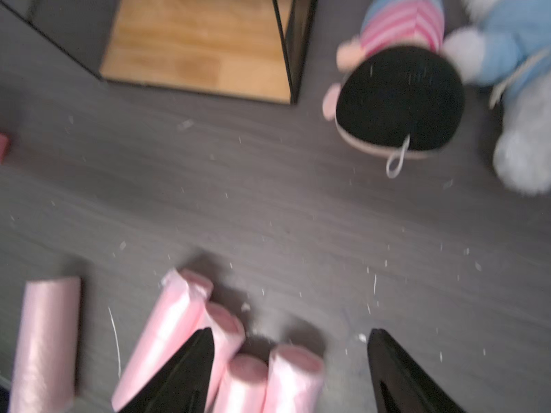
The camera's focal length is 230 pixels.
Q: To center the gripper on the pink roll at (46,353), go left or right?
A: Left.
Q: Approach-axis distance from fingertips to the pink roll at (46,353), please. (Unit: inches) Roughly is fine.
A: 4 inches.
